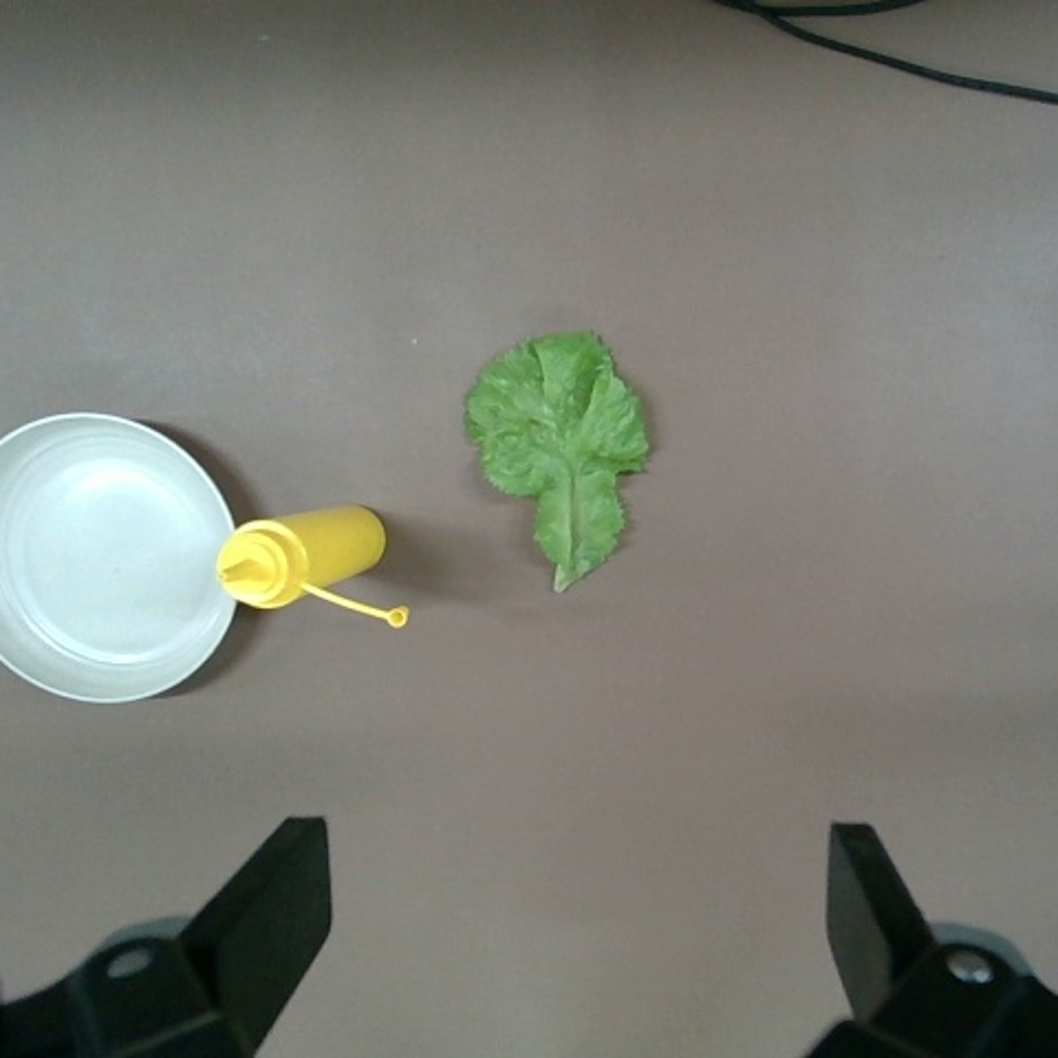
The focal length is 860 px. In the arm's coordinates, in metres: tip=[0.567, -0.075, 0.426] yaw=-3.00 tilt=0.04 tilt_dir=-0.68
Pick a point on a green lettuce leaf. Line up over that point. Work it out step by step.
Green lettuce leaf: at (560, 441)
Spot straight below the gripper: (639, 566)
Offset right in the picture ≈ -0.051 m
Offset up in the picture ≈ 0.086 m
Picture right, in the arm's axes = (cos(yaw), sin(yaw)) = (cos(-3.00), sin(-3.00)) = (-0.990, -0.141)
Picture up, in the arm's axes = (-sin(yaw), cos(yaw)) = (0.141, -0.990)
Move = offset right × picture right + offset up × picture up = -0.051 × (-0.990, -0.141) + 0.086 × (0.141, -0.990) = (0.063, -0.078) m
Target = tip + move = (0.567, -0.075) + (0.063, -0.078) = (0.630, -0.153) m
Length of the move = √(0.063² + (-0.078)²) = 0.100 m
Lined up already (within 0.02 m)? 0.100 ≥ 0.02, so no
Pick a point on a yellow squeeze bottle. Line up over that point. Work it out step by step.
Yellow squeeze bottle: at (303, 554)
Spot straight below the gripper: (639, 566)
Offset right in the picture ≈ -0.178 m
Offset up in the picture ≈ 0.025 m
Picture right, in the arm's axes = (cos(yaw), sin(yaw)) = (cos(-3.00), sin(-3.00)) = (-0.990, -0.141)
Picture up, in the arm's axes = (-sin(yaw), cos(yaw)) = (0.141, -0.990)
Move = offset right × picture right + offset up × picture up = -0.178 × (-0.990, -0.141) + 0.025 × (0.141, -0.990) = (0.180, 0.000) m
Target = tip + move = (0.567, -0.075) + (0.180, 0.000) = (0.747, -0.075) m
Length of the move = √(0.180² + 0.000²) = 0.180 m
Lined up already (within 0.02 m)? 0.180 ≥ 0.02, so no
